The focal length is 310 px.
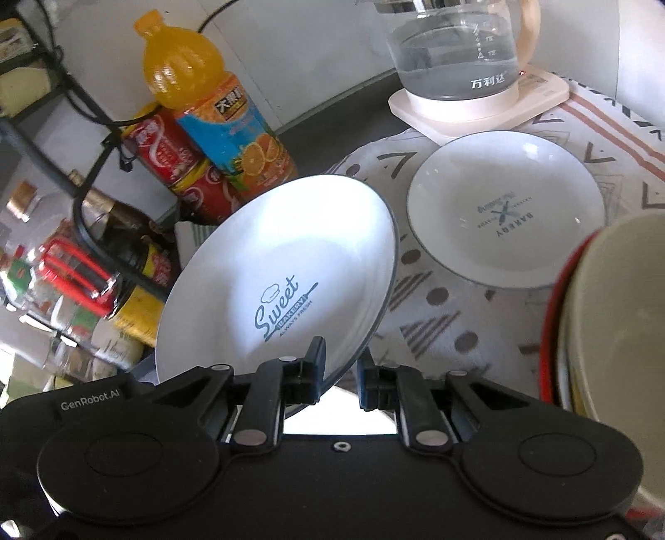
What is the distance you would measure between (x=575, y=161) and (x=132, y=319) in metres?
0.449

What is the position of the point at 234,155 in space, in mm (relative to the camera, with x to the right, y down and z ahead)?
(-118, -132, 310)

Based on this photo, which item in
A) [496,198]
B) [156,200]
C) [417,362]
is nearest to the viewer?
[417,362]

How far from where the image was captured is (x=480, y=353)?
200 millimetres

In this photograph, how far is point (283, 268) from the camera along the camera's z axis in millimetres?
214

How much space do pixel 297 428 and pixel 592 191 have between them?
30.8 cm

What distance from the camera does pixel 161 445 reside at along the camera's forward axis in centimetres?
4.8

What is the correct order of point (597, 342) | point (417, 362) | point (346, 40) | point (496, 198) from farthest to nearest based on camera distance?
point (346, 40) > point (496, 198) > point (417, 362) > point (597, 342)

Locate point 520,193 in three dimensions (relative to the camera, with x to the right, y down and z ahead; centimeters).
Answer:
(16.5, -7.6, 24.6)

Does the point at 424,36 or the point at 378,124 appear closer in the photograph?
the point at 424,36

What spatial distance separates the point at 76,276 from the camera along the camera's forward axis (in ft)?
0.703

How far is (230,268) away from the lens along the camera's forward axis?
0.755 feet

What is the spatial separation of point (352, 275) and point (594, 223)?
20.5 centimetres

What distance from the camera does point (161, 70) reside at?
21.6 cm

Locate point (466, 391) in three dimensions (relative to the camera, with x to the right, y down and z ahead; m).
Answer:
(0.033, 0.031, 0.074)

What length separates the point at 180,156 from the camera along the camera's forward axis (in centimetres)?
31.1

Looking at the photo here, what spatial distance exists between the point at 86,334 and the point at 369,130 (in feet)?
1.486

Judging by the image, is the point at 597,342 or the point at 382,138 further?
the point at 382,138

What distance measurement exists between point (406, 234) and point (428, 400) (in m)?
0.219

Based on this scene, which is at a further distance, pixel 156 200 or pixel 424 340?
pixel 156 200

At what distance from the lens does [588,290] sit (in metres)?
0.100

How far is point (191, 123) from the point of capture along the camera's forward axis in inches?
10.61

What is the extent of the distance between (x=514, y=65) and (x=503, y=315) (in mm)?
266
